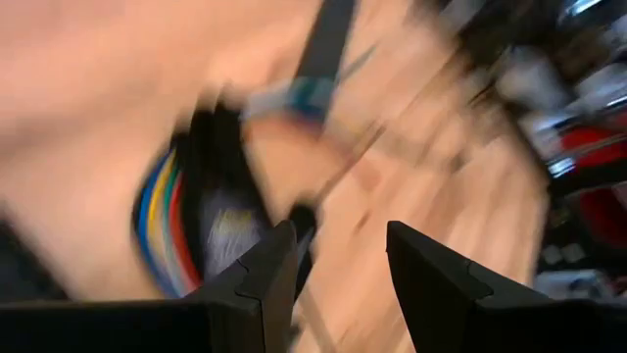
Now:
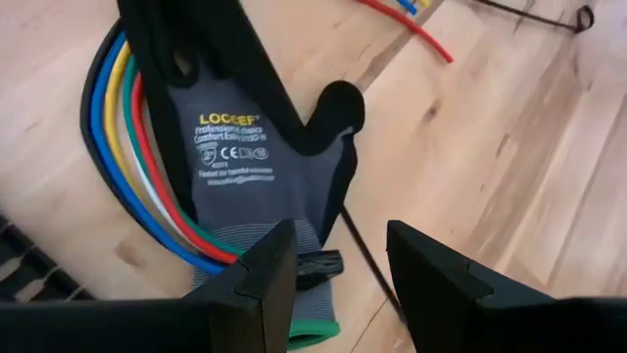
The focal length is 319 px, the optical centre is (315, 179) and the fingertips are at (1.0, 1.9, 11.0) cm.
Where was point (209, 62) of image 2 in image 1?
[225, 176]
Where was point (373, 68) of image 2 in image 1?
[324, 190]
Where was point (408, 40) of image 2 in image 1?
[345, 174]
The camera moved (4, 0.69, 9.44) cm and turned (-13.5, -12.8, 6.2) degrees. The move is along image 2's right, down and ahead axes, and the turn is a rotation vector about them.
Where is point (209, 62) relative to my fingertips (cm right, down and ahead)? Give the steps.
Same point in image 1: (225, 176)
Lens distortion: small
Without the rotation = (225, 176) rotated by (13.5, 12.8, -6.2) degrees = (293, 107)
Shift in x = 293 − 209 = 84 px
Pixels from centre = 293 − 315 = -22 px
Depth = (focal length × move right − pixels from centre × move ahead) ÷ shift = (319 × 4 − (-22) × 9.44) ÷ 84 = (1276 − (-207.68)) ÷ 84 = 1483.68 ÷ 84 = 17.7 cm
Right of the camera ≈ -6.0 cm
Down from the camera ≈ -6.6 cm
Offset = (right, down, depth) − fingertips = (-6.0, -6.6, 17.7) − (1.0, 1.9, 11.0) = (-7.0, -8.5, 6.7) cm
Between the fingers? no
